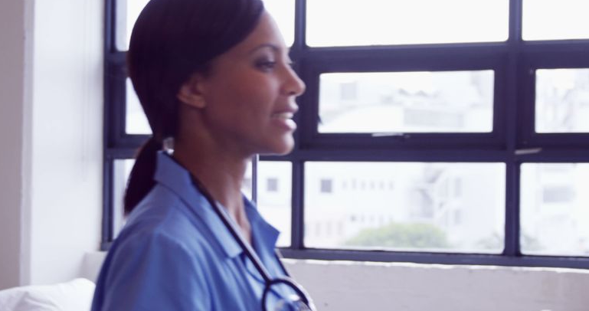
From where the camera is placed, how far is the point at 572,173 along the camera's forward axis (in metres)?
3.27

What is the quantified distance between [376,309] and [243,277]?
2498mm

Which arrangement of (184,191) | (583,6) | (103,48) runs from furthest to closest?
1. (103,48)
2. (583,6)
3. (184,191)

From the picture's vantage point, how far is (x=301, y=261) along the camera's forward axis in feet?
11.3

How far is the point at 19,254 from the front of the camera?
3.35 meters

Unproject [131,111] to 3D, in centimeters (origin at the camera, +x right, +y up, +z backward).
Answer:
(-75, 20, -389)

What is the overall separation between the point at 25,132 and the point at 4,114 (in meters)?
0.12

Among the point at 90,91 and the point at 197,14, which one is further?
the point at 90,91

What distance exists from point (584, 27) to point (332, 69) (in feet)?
3.37

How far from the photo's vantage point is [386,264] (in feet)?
11.0

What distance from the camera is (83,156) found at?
12.2 feet

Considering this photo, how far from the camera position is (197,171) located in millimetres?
995

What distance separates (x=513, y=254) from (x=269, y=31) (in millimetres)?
2539

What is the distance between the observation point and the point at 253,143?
1.00 m

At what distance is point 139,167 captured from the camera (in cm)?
106

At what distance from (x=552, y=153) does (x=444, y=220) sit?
1.63 ft

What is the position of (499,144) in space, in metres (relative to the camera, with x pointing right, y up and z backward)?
(0.82, 0.04, -3.36)

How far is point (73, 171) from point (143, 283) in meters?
2.97

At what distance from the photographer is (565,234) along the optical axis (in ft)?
10.7

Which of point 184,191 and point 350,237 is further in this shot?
point 350,237

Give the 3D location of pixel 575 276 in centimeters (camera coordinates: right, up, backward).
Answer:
(104, -45, -309)

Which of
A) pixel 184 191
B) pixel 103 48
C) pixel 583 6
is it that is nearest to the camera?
pixel 184 191
